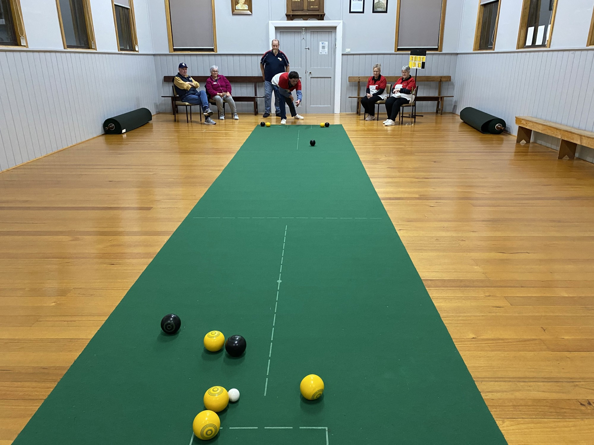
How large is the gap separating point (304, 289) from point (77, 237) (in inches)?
77.4

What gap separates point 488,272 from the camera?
2.89 m

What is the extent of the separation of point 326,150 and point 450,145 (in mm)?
2033

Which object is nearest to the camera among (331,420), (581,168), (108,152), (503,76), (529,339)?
(331,420)

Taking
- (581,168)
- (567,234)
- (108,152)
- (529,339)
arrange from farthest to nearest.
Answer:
(108,152), (581,168), (567,234), (529,339)

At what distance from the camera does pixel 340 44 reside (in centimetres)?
1078

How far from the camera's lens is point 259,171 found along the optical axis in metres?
5.44

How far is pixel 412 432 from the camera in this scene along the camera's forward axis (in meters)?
1.65

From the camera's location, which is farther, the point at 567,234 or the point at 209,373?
the point at 567,234

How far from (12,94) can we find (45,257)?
3.67 m

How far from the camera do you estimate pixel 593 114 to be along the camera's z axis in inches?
226

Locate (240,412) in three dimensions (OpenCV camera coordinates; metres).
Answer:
(-0.22, 0.74, 1.75)

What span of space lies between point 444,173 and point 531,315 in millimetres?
3177

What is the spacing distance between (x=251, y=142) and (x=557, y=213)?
15.3 feet

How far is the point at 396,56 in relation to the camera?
35.6 feet

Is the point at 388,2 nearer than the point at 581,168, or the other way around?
the point at 581,168

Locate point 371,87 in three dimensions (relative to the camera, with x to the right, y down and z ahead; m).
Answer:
(1.63, -2.95, 9.84)

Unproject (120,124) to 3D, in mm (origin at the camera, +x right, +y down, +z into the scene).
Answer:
(-3239, -1795, 8281)

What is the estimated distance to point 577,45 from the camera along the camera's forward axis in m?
6.11

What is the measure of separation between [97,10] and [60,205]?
5298 millimetres

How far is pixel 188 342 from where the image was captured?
2.18 metres

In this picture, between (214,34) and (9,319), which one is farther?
(214,34)

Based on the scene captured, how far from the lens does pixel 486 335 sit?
2.24m
